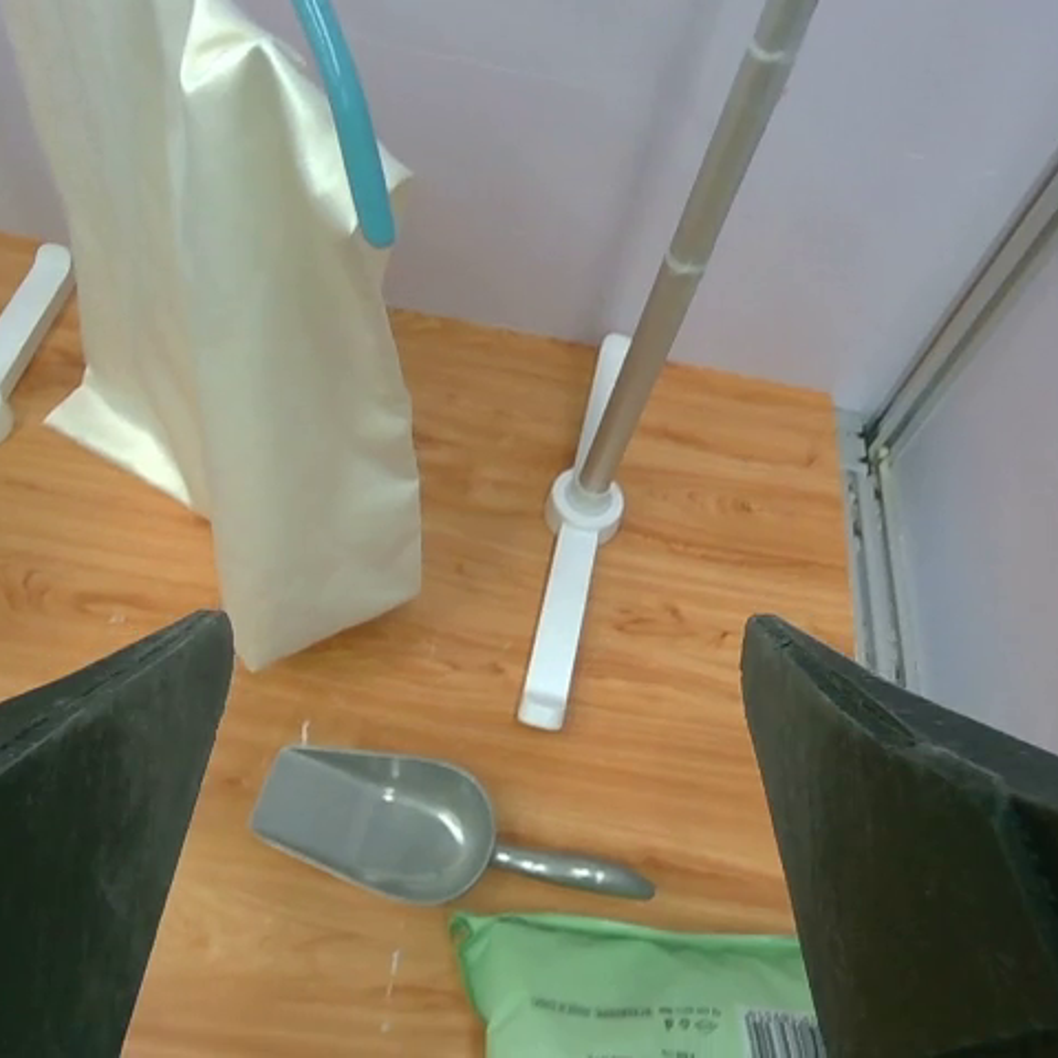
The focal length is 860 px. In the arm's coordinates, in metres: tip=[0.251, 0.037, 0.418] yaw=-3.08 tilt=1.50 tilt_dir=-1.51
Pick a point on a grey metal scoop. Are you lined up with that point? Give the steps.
Grey metal scoop: at (397, 825)
Spot straight below the gripper: (410, 987)
Gap right in the picture ~ -0.014 m
Gap up in the picture ~ 0.080 m
Picture right, in the arm's axes = (cos(yaw), sin(yaw)) = (cos(-3.08), sin(-3.08)) = (-0.998, -0.062)
Picture up, in the arm's axes = (-sin(yaw), cos(yaw)) = (0.062, -0.998)
Move = gap right * picture right + gap up * picture up = -0.014 * (-0.998, -0.062) + 0.080 * (0.062, -0.998) = (0.019, -0.079) m
Target = tip + move = (0.251, 0.037) + (0.019, -0.079) = (0.270, -0.042) m
Distance to move = sqrt(0.019**2 + (-0.079)**2) = 0.081 m
Lined up (within 0.02 m)? 0.081 >= 0.02, so no
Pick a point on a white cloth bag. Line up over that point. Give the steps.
White cloth bag: at (245, 386)
Spot straight below the gripper: (410, 987)
Gap right in the picture ~ -0.094 m
Gap up in the picture ~ 0.196 m
Picture right, in the arm's axes = (cos(yaw), sin(yaw)) = (cos(-3.08), sin(-3.08)) = (-0.998, -0.062)
Picture up, in the arm's axes = (-sin(yaw), cos(yaw)) = (0.062, -0.998)
Move = gap right * picture right + gap up * picture up = -0.094 * (-0.998, -0.062) + 0.196 * (0.062, -0.998) = (0.106, -0.190) m
Target = tip + move = (0.251, 0.037) + (0.106, -0.190) = (0.357, -0.153) m
Distance to move = sqrt(0.106**2 + (-0.190)**2) = 0.218 m
Lined up to begin with (within 0.02 m)? 0.218 >= 0.02, so no
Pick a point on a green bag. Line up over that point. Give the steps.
Green bag: at (563, 986)
Spot straight below the gripper: (410, 987)
Gap right in the picture ~ 0.077 m
Gap up in the picture ~ -0.005 m
Picture right, in the arm's axes = (cos(yaw), sin(yaw)) = (cos(-3.08), sin(-3.08)) = (-0.998, -0.062)
Picture up, in the arm's axes = (-sin(yaw), cos(yaw)) = (0.062, -0.998)
Move = gap right * picture right + gap up * picture up = 0.077 * (-0.998, -0.062) + (-0.005) * (0.062, -0.998) = (-0.077, 0.000) m
Target = tip + move = (0.251, 0.037) + (-0.077, 0.000) = (0.174, 0.037) m
Distance to move = sqrt((-0.077)**2 + 0.000**2) = 0.077 m
Lined up to begin with (within 0.02 m)? 0.077 >= 0.02, so no
